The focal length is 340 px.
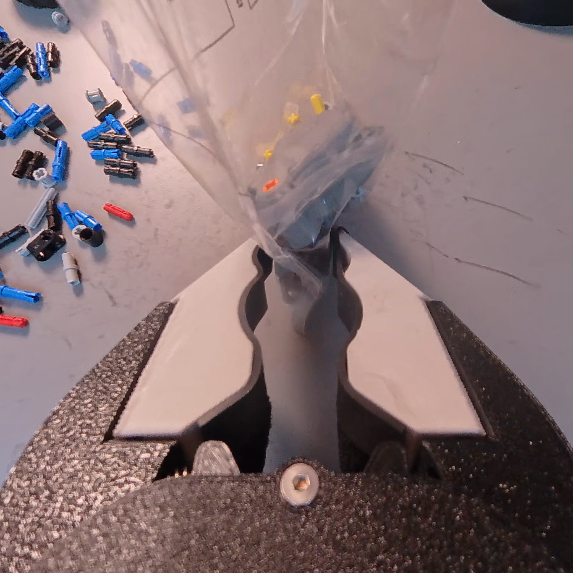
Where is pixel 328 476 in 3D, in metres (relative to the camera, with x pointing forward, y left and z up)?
(0.055, -0.007, -0.030)

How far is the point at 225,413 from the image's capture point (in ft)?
0.225

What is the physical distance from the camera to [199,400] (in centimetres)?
7.1

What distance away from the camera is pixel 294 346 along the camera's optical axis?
160 millimetres

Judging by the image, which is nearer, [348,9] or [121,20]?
[121,20]

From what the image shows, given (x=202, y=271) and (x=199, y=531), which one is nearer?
(x=199, y=531)

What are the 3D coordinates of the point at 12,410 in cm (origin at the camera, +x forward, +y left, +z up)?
(16.0, 11.8, -5.3)

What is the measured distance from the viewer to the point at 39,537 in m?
0.054

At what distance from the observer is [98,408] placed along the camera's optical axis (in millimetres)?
71

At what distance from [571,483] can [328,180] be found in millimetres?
96

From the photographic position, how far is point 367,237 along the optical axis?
0.173 m

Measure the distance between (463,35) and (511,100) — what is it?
0.057 m

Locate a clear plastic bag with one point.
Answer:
[255, 42]

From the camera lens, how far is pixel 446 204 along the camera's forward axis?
0.175 metres

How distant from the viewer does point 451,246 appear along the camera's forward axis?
0.169 m

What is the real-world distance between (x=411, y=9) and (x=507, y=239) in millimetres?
133

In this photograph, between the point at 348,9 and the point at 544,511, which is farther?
the point at 348,9

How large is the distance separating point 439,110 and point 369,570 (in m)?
0.220
